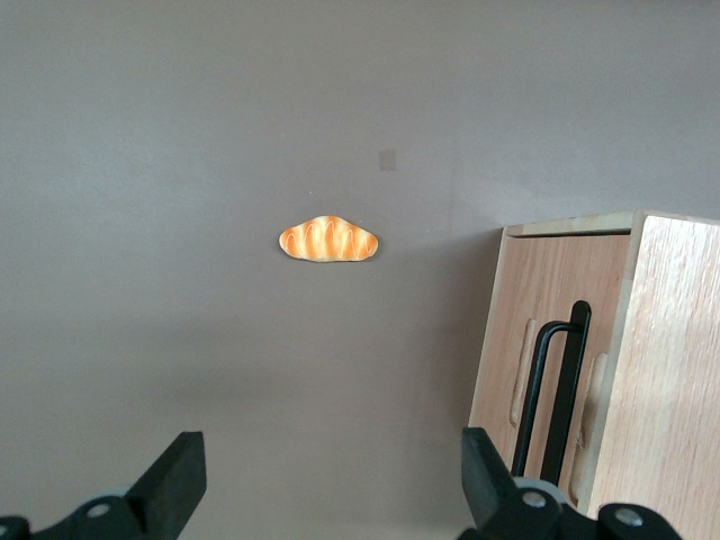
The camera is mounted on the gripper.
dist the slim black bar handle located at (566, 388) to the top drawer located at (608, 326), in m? 0.073
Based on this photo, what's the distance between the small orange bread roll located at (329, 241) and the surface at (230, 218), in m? 0.154
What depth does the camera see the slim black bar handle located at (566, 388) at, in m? 0.375
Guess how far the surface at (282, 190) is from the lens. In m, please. 0.625
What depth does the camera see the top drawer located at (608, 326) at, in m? 0.333
